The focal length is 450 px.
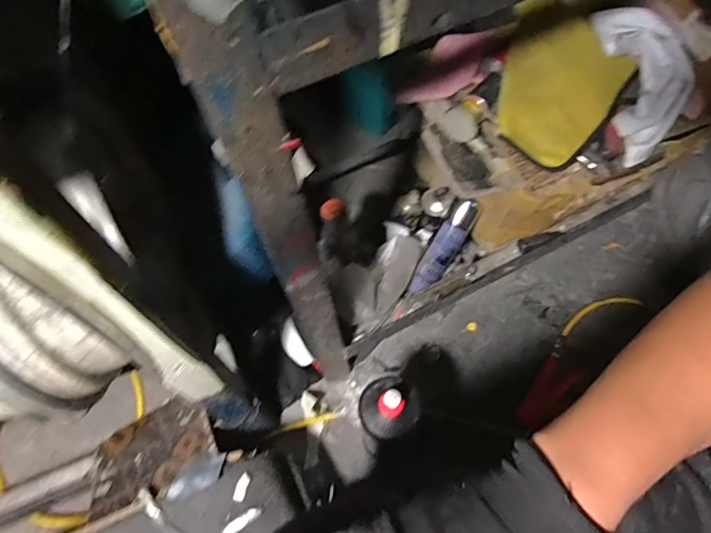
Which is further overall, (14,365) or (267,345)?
(267,345)

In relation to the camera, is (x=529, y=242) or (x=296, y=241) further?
(x=529, y=242)

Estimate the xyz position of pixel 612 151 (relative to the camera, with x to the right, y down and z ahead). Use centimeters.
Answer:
(35.9, -16.1, 63.0)

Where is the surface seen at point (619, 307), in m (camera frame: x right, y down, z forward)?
(0.506, 0.079, 0.865)

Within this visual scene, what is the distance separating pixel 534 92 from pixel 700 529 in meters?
0.495

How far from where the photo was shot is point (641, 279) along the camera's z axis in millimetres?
876

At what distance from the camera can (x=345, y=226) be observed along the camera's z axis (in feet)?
2.489

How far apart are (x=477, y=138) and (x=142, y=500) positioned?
0.647 m

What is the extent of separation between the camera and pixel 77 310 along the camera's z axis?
13.09 inches

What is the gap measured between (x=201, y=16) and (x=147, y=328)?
252 mm

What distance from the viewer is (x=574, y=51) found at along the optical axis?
1.914 ft

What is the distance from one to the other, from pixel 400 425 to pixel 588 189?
41.9 centimetres

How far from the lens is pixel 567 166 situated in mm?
609

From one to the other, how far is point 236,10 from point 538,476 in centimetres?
30.4

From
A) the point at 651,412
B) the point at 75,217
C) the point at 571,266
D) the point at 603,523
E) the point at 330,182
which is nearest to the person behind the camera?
the point at 603,523

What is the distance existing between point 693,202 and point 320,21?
31.66 inches

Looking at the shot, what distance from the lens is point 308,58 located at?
0.290 metres

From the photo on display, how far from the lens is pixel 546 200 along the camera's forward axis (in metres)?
0.682

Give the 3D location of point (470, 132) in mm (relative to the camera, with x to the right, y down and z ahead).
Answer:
(157, -182, 612)

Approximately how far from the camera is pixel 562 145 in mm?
584

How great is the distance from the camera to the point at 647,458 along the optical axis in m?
0.251

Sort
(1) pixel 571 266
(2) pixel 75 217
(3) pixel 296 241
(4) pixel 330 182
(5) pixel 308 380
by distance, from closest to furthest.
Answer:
(2) pixel 75 217
(3) pixel 296 241
(5) pixel 308 380
(1) pixel 571 266
(4) pixel 330 182

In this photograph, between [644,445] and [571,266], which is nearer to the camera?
[644,445]
